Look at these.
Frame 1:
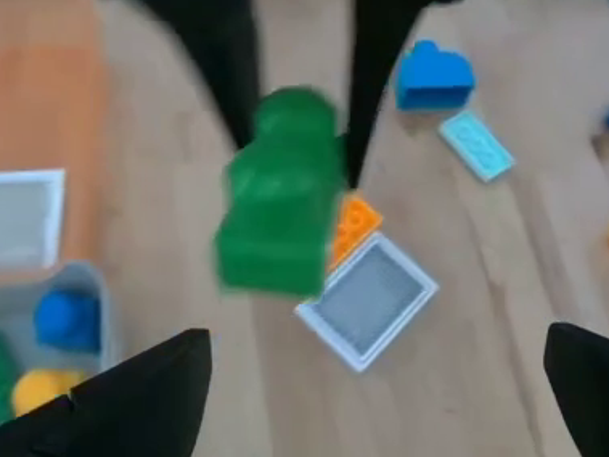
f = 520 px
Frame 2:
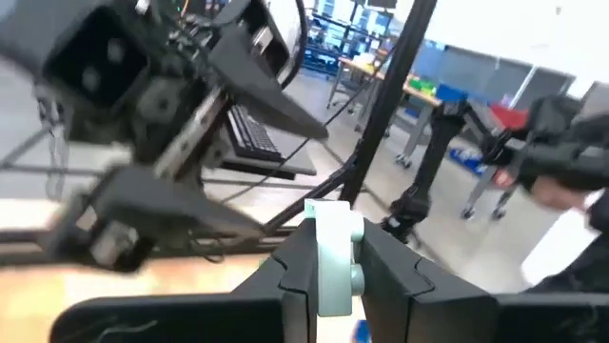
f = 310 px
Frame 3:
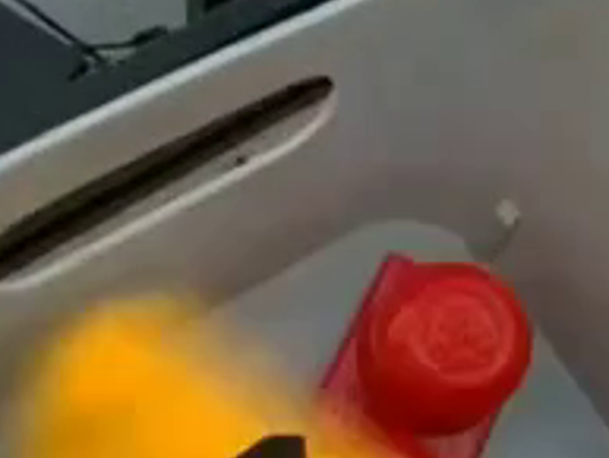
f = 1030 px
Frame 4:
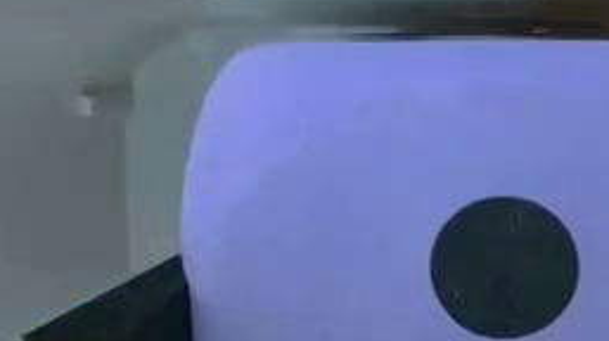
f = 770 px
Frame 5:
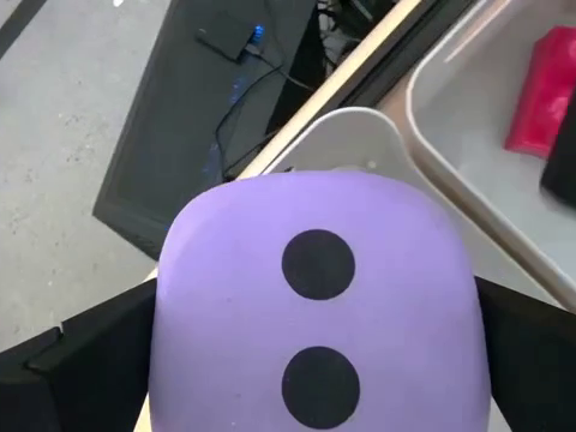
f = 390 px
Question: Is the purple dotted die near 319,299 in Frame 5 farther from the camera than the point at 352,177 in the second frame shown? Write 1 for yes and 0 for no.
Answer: 0

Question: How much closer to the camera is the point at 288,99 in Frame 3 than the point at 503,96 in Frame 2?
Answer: 4188 millimeters

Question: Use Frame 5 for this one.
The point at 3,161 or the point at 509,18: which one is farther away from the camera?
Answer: the point at 3,161

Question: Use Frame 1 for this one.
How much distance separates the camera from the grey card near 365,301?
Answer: 383 millimeters

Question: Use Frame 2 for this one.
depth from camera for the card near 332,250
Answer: 88 millimeters

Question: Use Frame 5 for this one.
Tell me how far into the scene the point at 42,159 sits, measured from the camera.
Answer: 1174 millimeters

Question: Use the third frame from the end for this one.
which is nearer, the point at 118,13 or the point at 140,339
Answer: the point at 140,339

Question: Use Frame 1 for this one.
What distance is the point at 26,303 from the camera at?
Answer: 360 millimeters

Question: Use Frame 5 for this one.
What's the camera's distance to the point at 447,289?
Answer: 88 millimeters

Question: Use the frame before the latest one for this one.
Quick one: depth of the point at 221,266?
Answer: 91 millimeters

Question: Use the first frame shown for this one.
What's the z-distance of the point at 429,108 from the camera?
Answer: 471 millimeters

